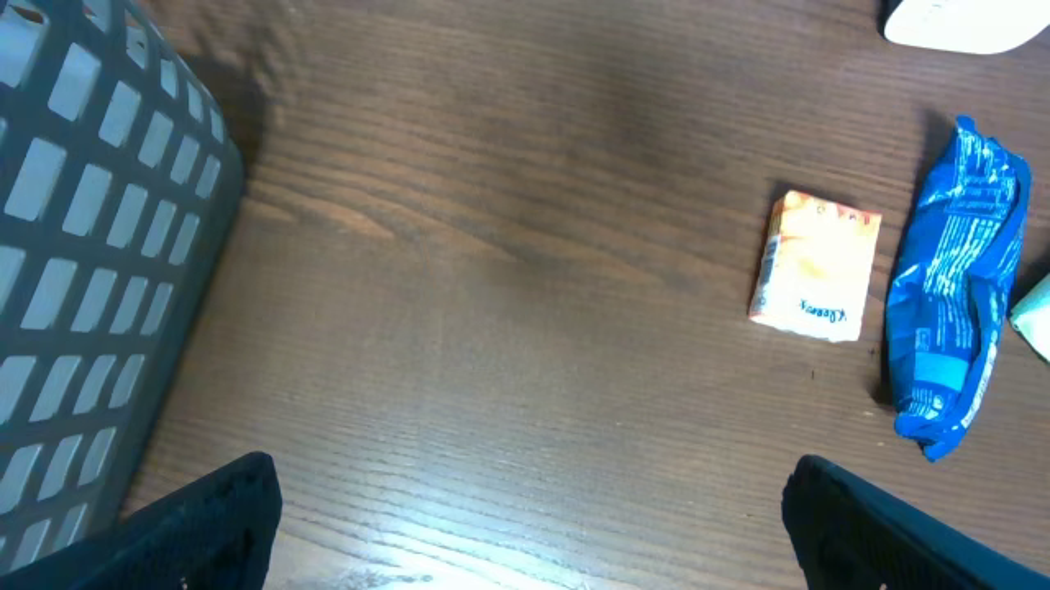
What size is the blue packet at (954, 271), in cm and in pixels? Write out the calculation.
Real size: about 17.3 cm
Opposite edges: (915, 439), (986, 138)
Size in the image = sqrt((986 - 915)^2 + (439 - 138)^2) = 309 px
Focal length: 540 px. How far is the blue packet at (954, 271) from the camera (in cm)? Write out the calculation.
Depth = focal length * real size / size in the image = 540 * 17.3 / 309 = 30.2 cm
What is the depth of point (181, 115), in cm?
23.9
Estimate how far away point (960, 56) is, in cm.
34.2
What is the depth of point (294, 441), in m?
0.307
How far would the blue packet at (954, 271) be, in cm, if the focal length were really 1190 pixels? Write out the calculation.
Depth = focal length * real size / size in the image = 1190 * 17.3 / 309 = 66.6 cm
